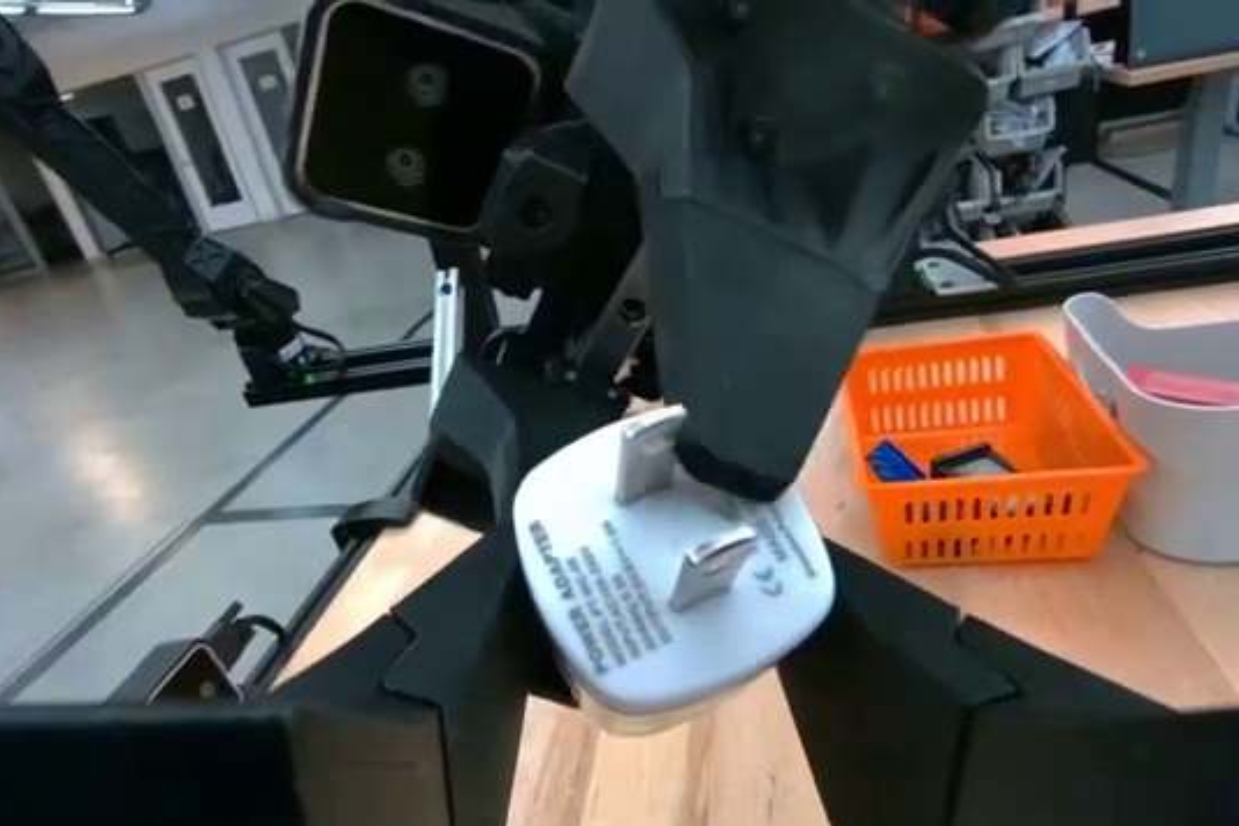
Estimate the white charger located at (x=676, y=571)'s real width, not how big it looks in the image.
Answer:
About 31 millimetres
